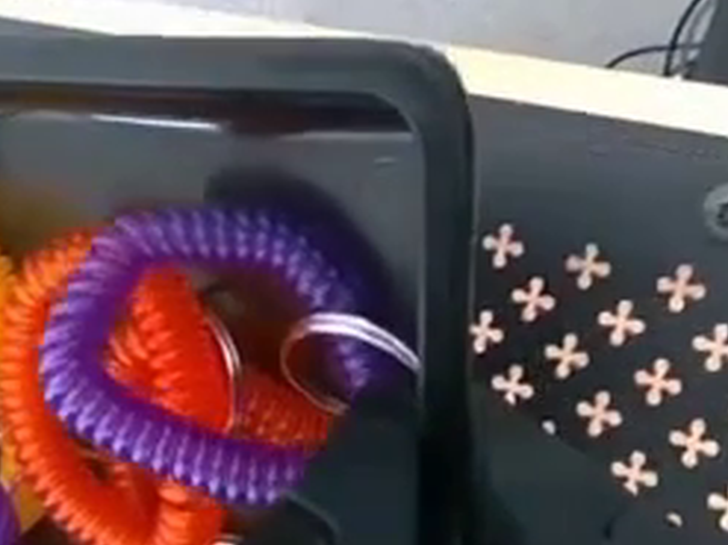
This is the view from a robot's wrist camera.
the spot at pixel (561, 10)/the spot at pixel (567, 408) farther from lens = the spot at pixel (561, 10)
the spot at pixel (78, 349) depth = 142 millimeters
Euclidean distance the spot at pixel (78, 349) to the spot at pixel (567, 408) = 81 millimeters
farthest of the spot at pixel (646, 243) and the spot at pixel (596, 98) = the spot at pixel (596, 98)
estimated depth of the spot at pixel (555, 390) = 165 millimeters
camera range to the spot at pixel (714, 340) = 154 millimeters
